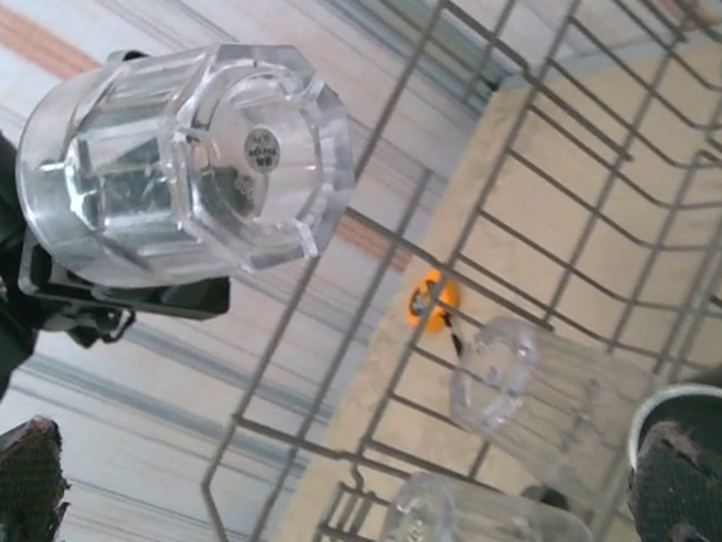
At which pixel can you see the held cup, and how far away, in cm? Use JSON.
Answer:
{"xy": [185, 159], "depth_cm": 15.3}

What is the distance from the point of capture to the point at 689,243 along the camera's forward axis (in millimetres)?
416

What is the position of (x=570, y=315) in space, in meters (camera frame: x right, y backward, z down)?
(0.163, -0.474, 0.034)

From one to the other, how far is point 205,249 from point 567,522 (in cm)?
26.3

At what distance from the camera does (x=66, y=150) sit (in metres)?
0.177

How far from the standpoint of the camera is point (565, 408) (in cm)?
30.4

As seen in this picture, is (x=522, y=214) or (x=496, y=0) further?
(x=496, y=0)

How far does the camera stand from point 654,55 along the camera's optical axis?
534mm

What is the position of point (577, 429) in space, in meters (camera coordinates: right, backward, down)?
(0.108, -0.305, 0.079)

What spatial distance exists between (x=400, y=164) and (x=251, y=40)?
236 mm

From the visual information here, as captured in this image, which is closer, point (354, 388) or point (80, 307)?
point (80, 307)

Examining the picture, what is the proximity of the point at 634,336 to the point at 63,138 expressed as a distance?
376mm

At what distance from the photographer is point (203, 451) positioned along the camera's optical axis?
72.6 cm

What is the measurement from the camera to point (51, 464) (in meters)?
0.091

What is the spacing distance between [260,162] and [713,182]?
0.372m

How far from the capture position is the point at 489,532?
0.295m

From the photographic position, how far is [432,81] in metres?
0.764
